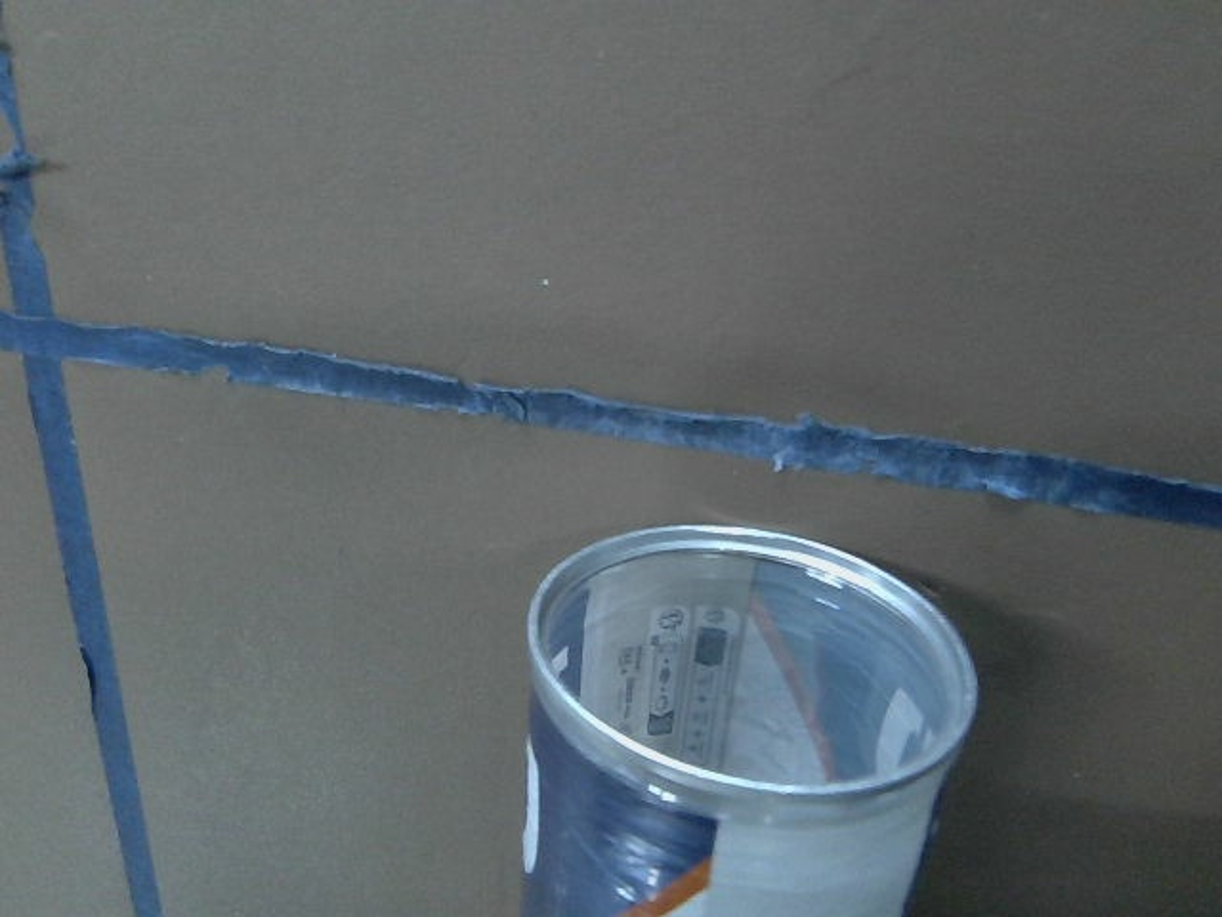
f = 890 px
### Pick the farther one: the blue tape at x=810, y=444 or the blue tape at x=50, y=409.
The blue tape at x=50, y=409, I'd say.

